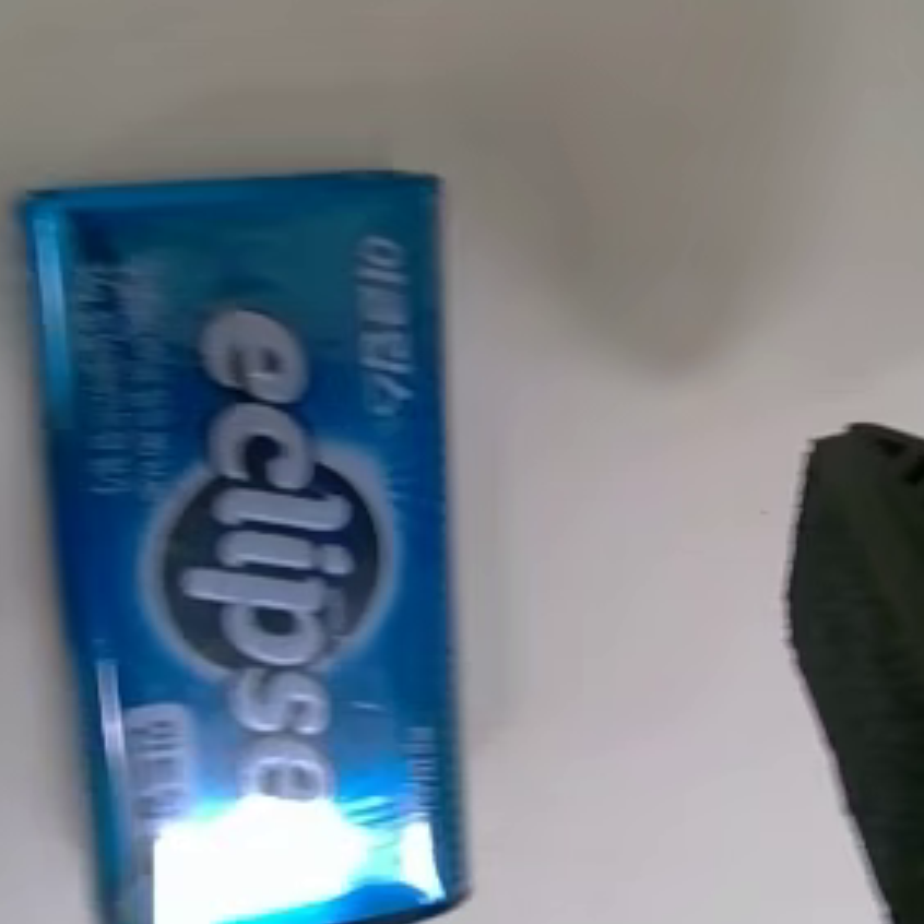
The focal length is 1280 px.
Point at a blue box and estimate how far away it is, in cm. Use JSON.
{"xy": [237, 329], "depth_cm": 11.1}
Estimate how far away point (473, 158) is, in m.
0.125
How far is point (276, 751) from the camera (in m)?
0.119
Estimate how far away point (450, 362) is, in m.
0.130
